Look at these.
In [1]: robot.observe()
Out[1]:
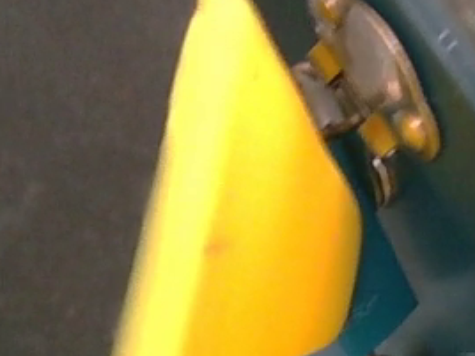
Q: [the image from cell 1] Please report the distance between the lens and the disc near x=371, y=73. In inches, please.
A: 2.9 inches, roughly.
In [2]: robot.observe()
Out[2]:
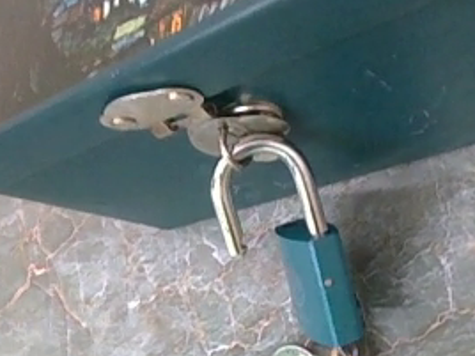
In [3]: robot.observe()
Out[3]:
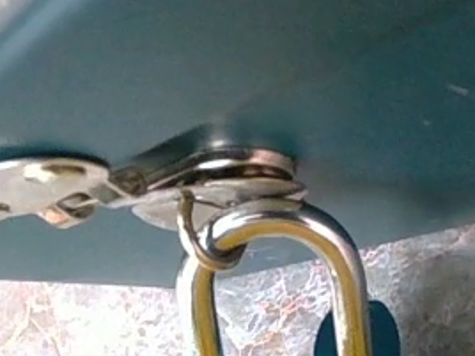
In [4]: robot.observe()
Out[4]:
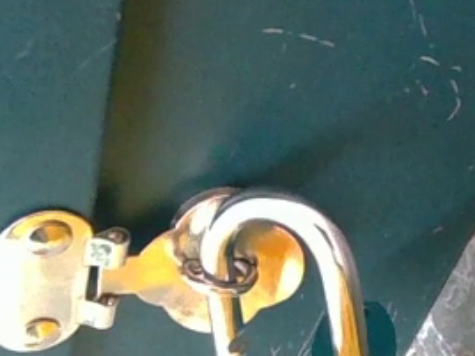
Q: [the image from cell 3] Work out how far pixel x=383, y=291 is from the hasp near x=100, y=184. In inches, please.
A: approx 2.2 inches
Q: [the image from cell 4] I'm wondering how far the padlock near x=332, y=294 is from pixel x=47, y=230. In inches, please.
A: Approximately 1.3 inches.
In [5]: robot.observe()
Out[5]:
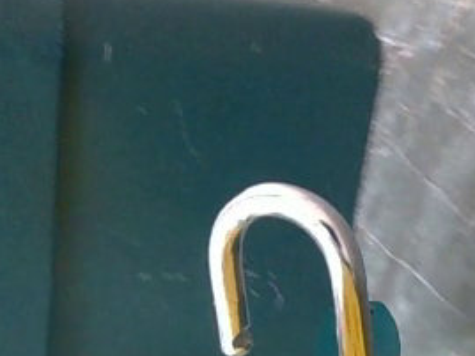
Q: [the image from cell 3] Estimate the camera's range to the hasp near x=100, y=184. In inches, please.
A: 3.0 inches or so.
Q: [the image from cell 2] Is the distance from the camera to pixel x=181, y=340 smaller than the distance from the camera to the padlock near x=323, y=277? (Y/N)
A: N
